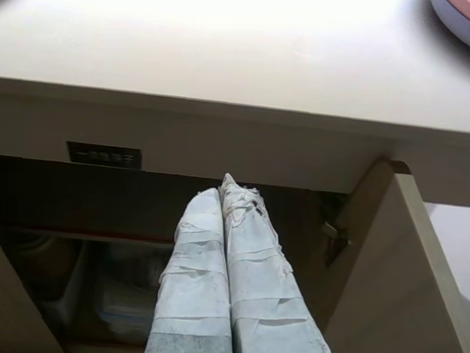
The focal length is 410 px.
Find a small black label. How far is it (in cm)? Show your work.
Position in the image: (97, 154)
Edges: (69, 151), (141, 159)
Apparent size = √((141 − 69)² + (159 − 151)²) = 72 px
Physical size ≈ 6.8 cm
Depth = focal length × physical size ÷ apparent size = 410 × 6.8 ÷ 72 = 38.7 cm
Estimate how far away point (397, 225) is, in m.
0.332
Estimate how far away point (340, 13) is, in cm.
38.7
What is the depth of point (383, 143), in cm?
34.3
